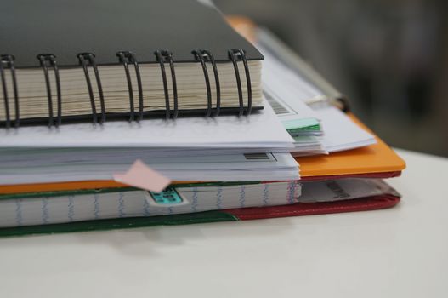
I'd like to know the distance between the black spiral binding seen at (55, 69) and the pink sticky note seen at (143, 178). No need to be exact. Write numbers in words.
five centimetres

